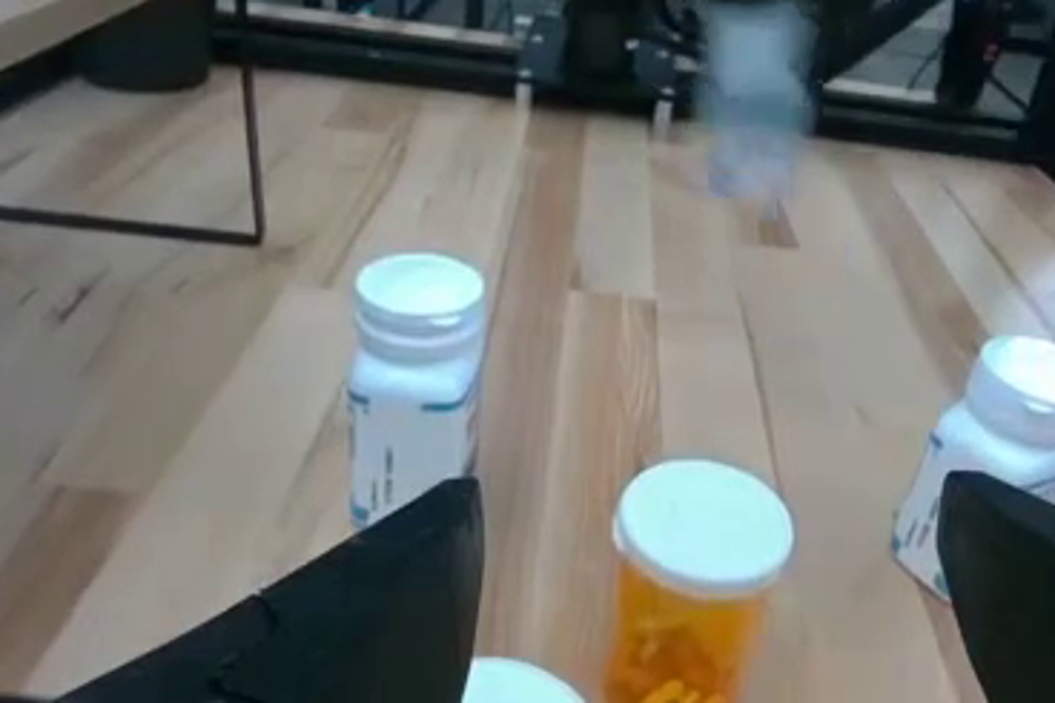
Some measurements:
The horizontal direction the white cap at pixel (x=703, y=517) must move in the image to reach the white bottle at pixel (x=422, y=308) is left.
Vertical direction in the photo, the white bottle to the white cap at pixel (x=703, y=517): down.
